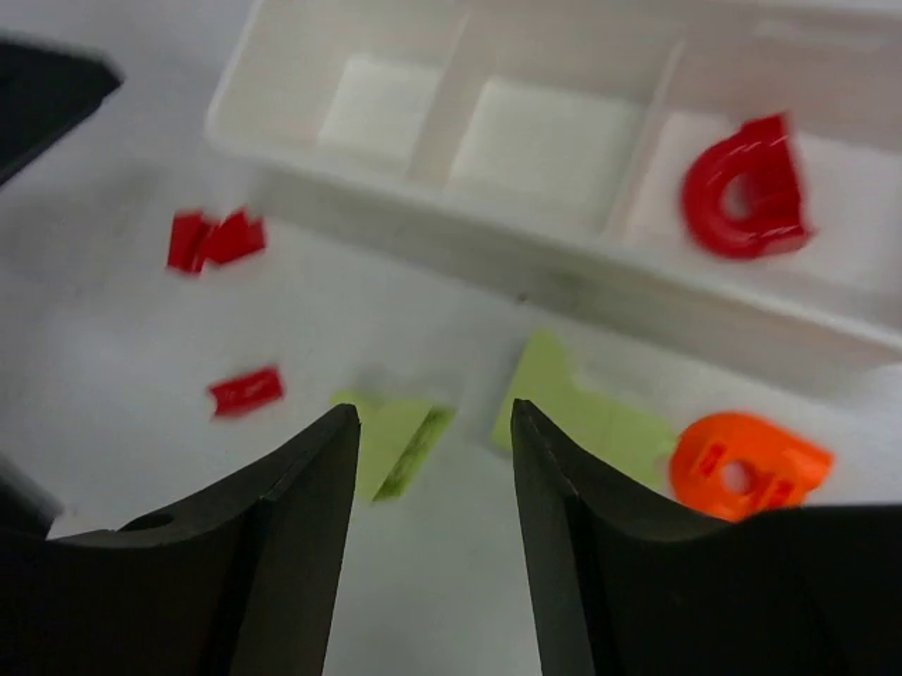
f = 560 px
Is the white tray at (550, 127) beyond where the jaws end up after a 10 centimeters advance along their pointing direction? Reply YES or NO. YES
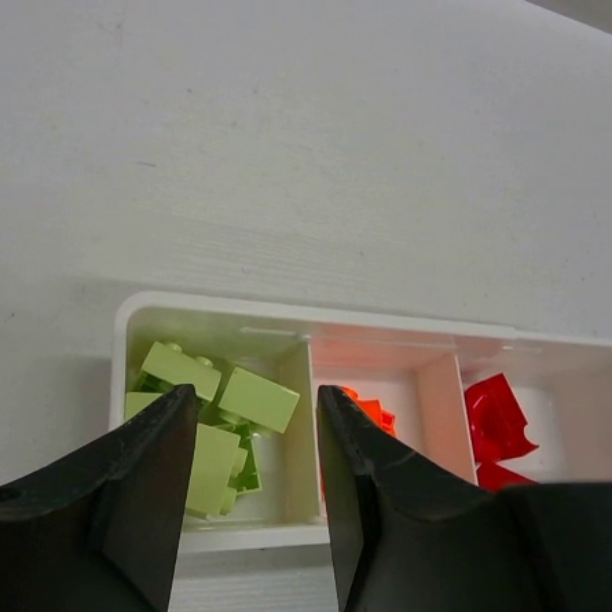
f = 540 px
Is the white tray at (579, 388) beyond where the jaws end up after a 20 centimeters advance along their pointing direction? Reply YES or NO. NO
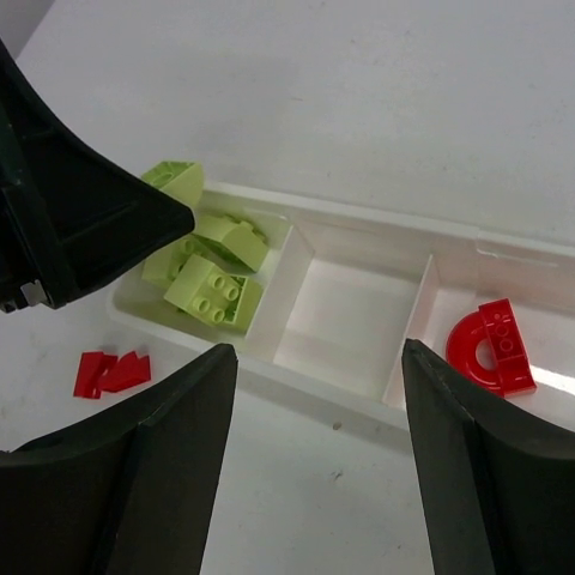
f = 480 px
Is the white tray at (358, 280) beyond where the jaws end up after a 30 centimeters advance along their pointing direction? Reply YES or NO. NO
